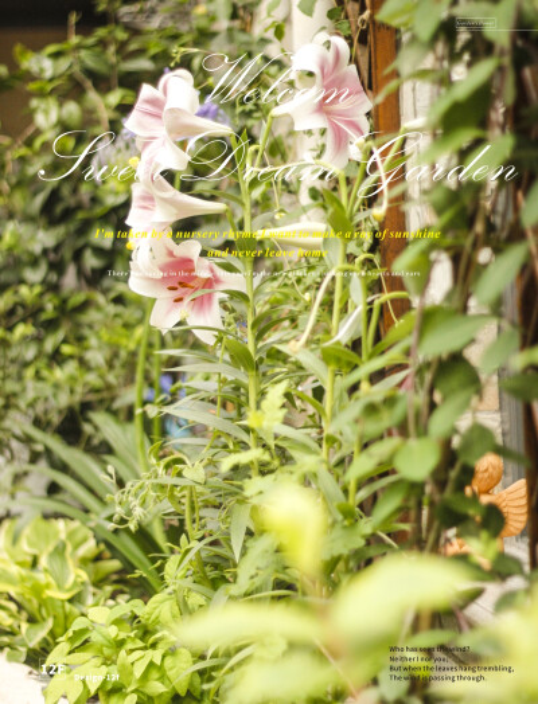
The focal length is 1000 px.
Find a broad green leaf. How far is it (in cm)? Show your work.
Location: (248, 625)
Opposite edges: (176, 628), (319, 621)
Span in the image = √((319 − 176)² + (628 − 621)²) = 143 px
Actual span ≈ 10.8 cm
Distance from the camera = focal length × actual span / span in the image = 1000 × 10.8 / 143 = 75.5 cm
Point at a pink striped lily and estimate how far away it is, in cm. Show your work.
Location: (330, 97)
Opposite edges: (319, 34), (342, 168)
Span in the image = √((342 − 319)² + (168 − 34)²) = 136 px
Actual span ≈ 18.0 cm
Distance from the camera = focal length × actual span / span in the image = 1000 × 18.0 / 136 = 132.4 cm
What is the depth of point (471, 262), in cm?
92.3
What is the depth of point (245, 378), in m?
1.343
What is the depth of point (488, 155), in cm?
88.4
